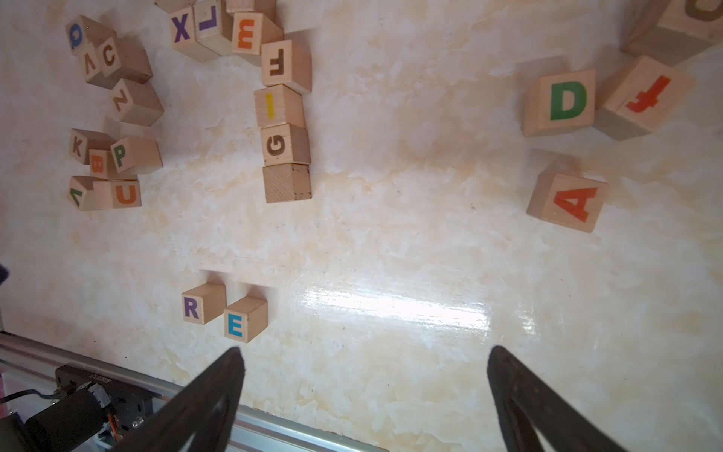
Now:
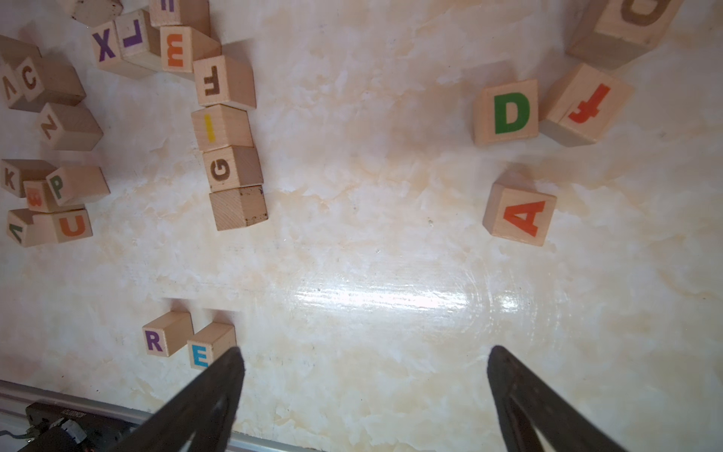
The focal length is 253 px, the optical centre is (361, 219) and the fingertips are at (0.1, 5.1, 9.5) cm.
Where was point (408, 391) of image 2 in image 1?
[437, 379]
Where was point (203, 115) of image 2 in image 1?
[265, 94]
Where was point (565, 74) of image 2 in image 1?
[620, 69]
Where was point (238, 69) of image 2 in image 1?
[301, 54]
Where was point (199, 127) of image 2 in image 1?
[260, 105]
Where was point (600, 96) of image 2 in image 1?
[659, 87]
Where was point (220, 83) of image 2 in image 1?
[285, 65]
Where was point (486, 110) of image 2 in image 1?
[540, 98]
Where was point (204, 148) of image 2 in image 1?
[262, 125]
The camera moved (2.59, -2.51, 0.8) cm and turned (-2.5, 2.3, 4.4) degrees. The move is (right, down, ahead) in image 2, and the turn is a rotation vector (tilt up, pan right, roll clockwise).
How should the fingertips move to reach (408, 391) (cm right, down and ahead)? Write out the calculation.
Same point in image 1: (437, 379)
Lens distortion: small
With the camera's turn undone = (437, 379) rotated by (2.5, -2.3, -4.4) degrees = (435, 357)
Parallax in y = 357 - 391 = -34 px
Pixels from centre = 357 - 219 = 138 px
Depth = (focal length × move down - pixels from centre × move ahead) / parallax = (253 × (-2.51) - 138 × 0.8) / (-34) = (-635.03 - 110.4) / (-34) = -745.43 / (-34) = 21.9 cm
Right of the camera ≈ 4.1 cm
Down from the camera ≈ 13.8 cm
From the fingertips = (right, down, depth) - fingertips = (4.1, 13.8, 21.9) - (0.1, 5.1, 9.5) = (4.0, 8.7, 12.4) cm
Between the fingers? no
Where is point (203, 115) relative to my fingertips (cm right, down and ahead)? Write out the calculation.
Same point in image 1: (265, 94)
Lens distortion: small
With the camera's turn undone = (265, 94) rotated by (2.5, -2.3, -4.4) degrees = (241, 86)
Parallax in x = 241 - 203 = 38 px
Pixels from centre = 241 - 361 = -120 px
Depth = (focal length × move right - pixels from centre × move ahead) / parallax = (253 × 2.59 - (-120) × 0.8) / 38 = (655.27 - (-96)) / 38 = 751.27 / 38 = 19.8 cm
Right of the camera ≈ -12.4 cm
Down from the camera ≈ -7.6 cm
From the fingertips = (right, down, depth) - fingertips = (-12.4, -7.6, 19.8) - (0.1, 5.1, 9.5) = (-12.5, -12.7, 10.3) cm
Between the fingers? no
